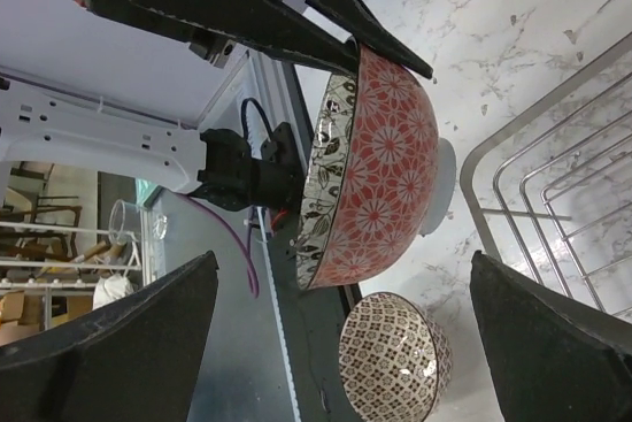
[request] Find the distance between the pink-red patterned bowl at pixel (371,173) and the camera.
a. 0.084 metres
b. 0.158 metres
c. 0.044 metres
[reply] b.
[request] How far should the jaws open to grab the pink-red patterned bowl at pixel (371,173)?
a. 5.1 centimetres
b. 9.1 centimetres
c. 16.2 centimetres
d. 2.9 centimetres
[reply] a.
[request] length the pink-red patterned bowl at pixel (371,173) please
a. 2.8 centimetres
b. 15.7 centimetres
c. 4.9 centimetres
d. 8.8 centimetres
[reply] d.
